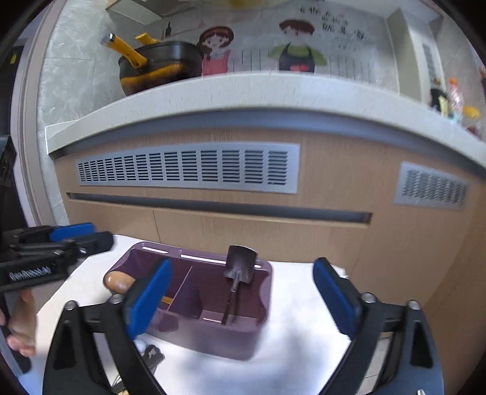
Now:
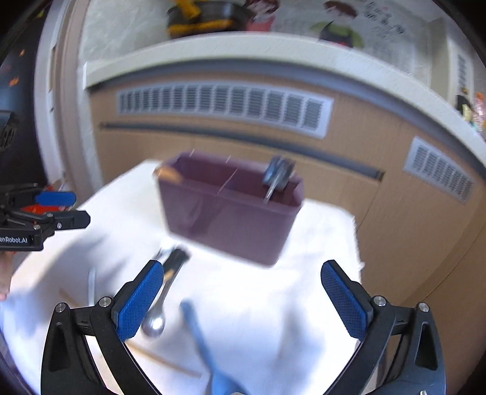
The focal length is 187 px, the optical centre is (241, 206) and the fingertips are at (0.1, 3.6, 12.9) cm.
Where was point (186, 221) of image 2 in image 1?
[152, 319]
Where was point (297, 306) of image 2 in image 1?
out of view
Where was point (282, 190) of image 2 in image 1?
[249, 283]
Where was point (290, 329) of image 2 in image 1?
out of view
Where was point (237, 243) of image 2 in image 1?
[207, 346]
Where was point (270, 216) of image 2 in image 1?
[235, 333]
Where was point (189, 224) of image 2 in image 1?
[156, 321]
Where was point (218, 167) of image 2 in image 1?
[173, 262]
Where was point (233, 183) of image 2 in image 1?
[190, 284]
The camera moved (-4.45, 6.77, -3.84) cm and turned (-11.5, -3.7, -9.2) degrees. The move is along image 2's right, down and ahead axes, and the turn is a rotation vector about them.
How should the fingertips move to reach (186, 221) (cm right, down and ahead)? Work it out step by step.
Match in image 1: (152, 319)
Lens distortion: too large to triangulate
Estimated depth: about 24.2 cm
Right of the camera: about -7.3 cm
Down from the camera: about 1.9 cm
Offset = (right, down, depth) - fingertips = (-7.3, 1.9, 24.2) - (0.1, 3.6, 12.9) = (-7.4, -1.7, 11.3) cm
Would the fingertips close on that exact spot? no
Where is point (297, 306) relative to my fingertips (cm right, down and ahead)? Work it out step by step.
Match in image 1: out of view, so can't triangulate
Estimated depth: about 19.7 cm
Right of the camera: about 6.7 cm
Down from the camera: about 12.1 cm
Offset = (right, down, depth) - fingertips = (6.7, 12.1, 19.7) - (0.1, 3.6, 12.9) = (6.6, 8.5, 6.8) cm
Would the fingertips close on that exact spot? no
